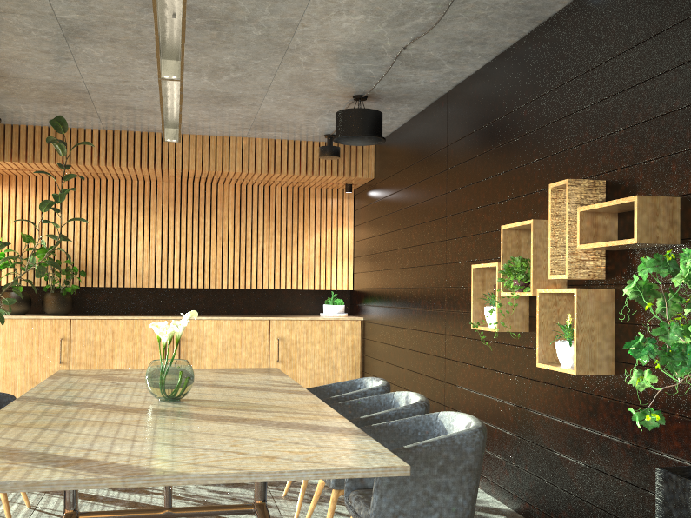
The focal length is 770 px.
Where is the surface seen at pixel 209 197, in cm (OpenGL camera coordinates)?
(-184, 83, -1051)

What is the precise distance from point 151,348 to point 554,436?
235 inches

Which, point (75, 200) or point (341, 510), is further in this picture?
point (75, 200)

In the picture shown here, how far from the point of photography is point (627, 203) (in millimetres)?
3968

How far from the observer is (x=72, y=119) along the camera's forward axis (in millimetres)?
8647

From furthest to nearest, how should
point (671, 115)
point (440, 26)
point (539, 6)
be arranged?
1. point (440, 26)
2. point (539, 6)
3. point (671, 115)

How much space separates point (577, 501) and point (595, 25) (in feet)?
9.59

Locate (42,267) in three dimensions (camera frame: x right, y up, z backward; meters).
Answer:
(-3.03, -0.08, -7.71)

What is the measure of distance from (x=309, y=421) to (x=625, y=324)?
6.06 ft

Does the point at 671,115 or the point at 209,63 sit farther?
the point at 209,63

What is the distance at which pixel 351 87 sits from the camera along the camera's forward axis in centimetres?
716

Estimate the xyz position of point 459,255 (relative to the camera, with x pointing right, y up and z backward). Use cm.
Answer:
(101, 3, -686)

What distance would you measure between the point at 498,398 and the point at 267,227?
544 centimetres

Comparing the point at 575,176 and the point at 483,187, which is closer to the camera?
the point at 575,176

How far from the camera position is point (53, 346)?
9.42 meters

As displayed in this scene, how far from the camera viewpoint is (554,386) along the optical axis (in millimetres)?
5079

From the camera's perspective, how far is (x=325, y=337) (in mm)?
10155

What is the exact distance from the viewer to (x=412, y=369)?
8.12 metres

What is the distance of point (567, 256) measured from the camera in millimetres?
4486

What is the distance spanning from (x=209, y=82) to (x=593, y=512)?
482cm

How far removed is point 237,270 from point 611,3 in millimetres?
6922

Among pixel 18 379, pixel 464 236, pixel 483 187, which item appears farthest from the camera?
pixel 18 379

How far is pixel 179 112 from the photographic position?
5608 millimetres
